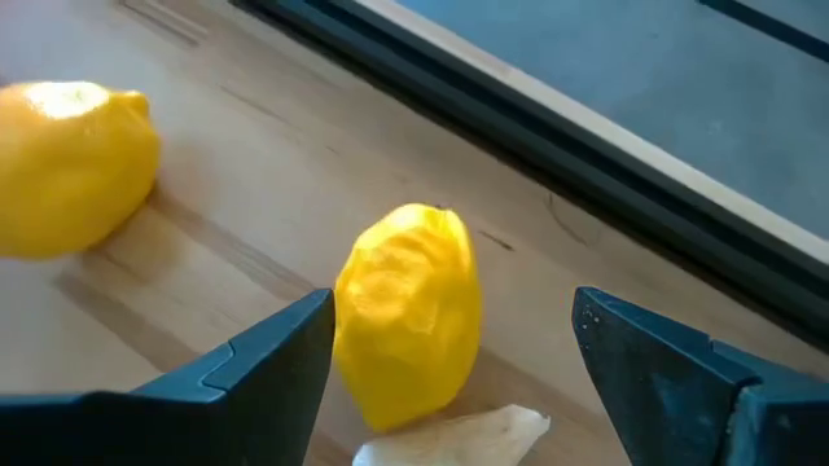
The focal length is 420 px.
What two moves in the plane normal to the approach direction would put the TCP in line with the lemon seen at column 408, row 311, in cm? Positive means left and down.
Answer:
+1.5, +0.4
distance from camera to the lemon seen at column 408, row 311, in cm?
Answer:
11.5
